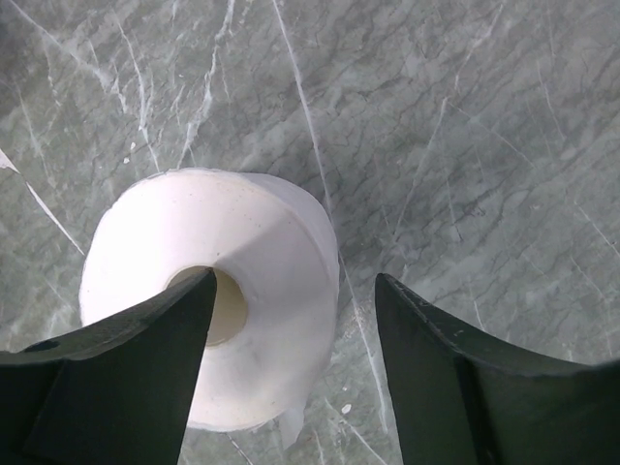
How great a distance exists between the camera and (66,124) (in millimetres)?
254

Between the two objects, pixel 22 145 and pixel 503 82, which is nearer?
pixel 503 82

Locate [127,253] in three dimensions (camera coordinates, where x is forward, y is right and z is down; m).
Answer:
(0.153, -0.074, 0.007)

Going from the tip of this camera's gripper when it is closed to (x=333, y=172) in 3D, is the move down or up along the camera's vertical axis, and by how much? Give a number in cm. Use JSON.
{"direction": "up", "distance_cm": 5.7}

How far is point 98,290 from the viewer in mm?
157

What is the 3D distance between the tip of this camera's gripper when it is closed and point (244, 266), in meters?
0.02

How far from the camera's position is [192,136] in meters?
0.25

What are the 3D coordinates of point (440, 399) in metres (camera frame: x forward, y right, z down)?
(0.075, 0.026, 0.033)

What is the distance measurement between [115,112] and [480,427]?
0.883 feet

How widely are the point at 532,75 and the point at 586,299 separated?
0.14m

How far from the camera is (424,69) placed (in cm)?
22.9

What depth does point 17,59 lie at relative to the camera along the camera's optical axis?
0.25 meters

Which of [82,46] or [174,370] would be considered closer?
[174,370]

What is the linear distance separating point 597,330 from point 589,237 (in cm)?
6.1

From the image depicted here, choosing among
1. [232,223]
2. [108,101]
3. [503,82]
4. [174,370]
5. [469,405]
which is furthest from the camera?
[108,101]

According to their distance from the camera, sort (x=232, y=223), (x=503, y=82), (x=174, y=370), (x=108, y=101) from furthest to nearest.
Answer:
(x=108, y=101)
(x=503, y=82)
(x=232, y=223)
(x=174, y=370)

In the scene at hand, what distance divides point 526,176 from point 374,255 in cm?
10.5

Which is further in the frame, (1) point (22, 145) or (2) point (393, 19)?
(1) point (22, 145)

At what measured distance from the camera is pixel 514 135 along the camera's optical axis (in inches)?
9.03

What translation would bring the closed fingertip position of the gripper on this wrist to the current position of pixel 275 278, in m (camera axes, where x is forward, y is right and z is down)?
(0.001, -0.007, 0.000)

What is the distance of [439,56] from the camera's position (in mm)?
227

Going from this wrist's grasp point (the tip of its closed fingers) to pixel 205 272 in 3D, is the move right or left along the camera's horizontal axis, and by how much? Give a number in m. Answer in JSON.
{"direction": "left", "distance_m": 0.032}

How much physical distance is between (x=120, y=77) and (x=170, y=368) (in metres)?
0.22

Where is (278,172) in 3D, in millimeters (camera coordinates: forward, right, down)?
(245, -20, -40)

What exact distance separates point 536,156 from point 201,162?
211mm

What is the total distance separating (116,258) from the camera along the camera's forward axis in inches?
6.05

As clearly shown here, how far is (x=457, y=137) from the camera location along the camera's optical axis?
23.2cm
